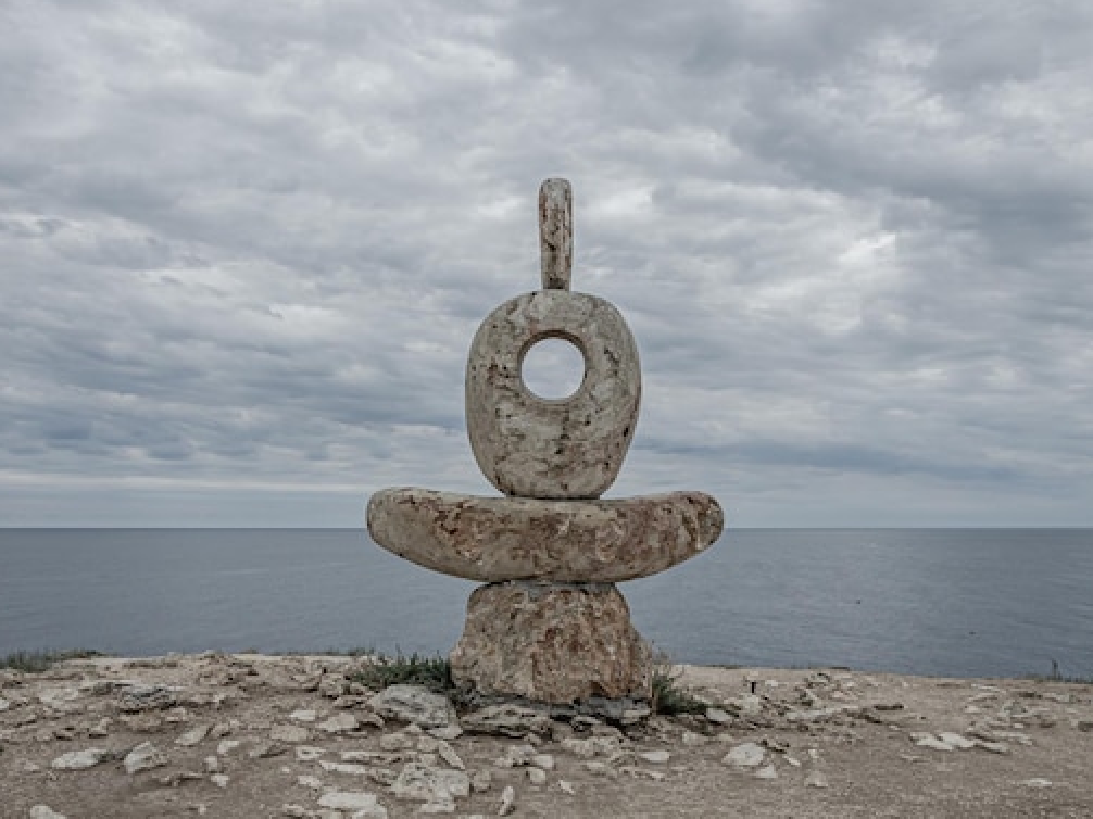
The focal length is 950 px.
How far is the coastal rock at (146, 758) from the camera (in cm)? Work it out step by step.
Endpoints: (122, 764), (161, 751)
Real size ≈ 28.9 cm
Size in pixels = sqrt((161 - 122)^2 + (764 - 751)^2) = 41 px
Depth = focal length * real size / size in pixels = 950 * 28.9 / 41 = 669.6 cm
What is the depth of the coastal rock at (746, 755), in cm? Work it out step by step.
Endpoints: (723, 757), (765, 760)
Real size ≈ 33.9 cm
Size in pixels = sqrt((765 - 723)^2 + (760 - 757)^2) = 42 px
Depth = focal length * real size / size in pixels = 950 * 33.9 / 42 = 766.8 cm
